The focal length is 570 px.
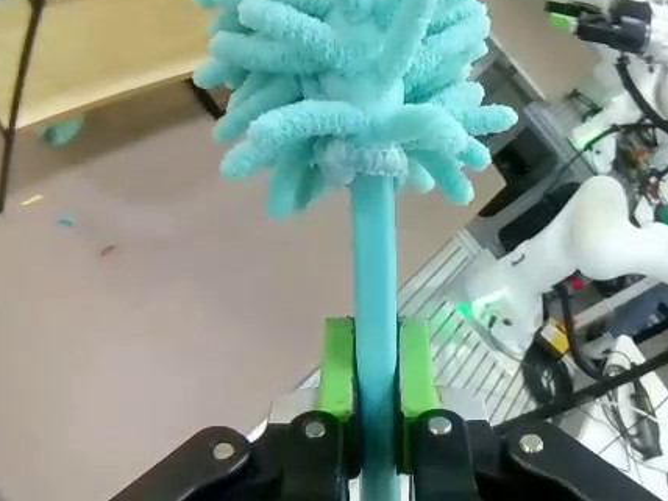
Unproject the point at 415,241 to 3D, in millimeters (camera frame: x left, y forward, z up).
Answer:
(-149, 1029, 16)

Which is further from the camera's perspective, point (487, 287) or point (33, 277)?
point (487, 287)

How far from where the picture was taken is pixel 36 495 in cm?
51.0

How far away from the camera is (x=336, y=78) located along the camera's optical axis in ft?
0.364

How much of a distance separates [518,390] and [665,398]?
0.505m

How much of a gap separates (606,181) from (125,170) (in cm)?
90.9

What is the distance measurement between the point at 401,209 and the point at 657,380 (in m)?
0.924

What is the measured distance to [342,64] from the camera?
0.108 m

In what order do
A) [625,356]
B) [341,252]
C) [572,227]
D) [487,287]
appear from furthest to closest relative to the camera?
[625,356] > [487,287] > [572,227] > [341,252]

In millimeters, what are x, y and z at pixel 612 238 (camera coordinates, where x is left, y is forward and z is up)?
(-511, 958, 17)

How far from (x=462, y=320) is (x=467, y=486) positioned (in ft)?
3.743

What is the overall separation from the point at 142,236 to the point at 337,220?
1.116 feet

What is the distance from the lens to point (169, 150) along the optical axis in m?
0.823

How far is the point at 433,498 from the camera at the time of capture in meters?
0.094

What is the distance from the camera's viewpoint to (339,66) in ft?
0.356

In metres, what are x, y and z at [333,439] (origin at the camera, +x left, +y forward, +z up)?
(0.000, 0.111, -0.038)

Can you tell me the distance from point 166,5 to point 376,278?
0.747 meters

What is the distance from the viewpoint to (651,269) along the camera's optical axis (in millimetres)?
990

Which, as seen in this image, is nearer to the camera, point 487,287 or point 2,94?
point 2,94

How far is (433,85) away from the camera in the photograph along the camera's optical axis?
0.120m

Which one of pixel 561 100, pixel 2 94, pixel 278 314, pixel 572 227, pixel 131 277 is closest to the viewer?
pixel 2 94

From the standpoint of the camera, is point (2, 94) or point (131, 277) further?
point (131, 277)

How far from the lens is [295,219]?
2.942 feet
